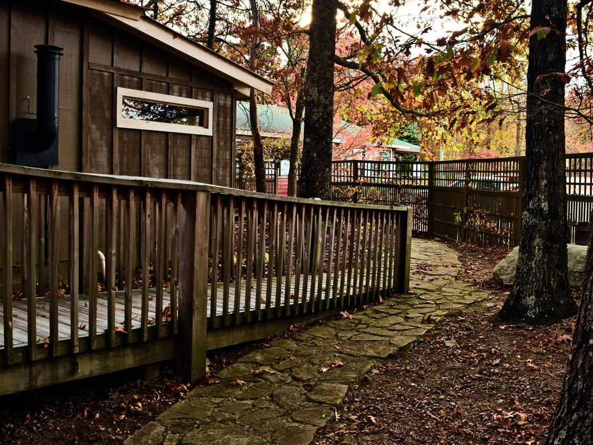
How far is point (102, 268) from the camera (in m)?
6.355
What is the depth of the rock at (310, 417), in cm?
360.0
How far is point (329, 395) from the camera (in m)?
3.938
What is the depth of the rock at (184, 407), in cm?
362.3
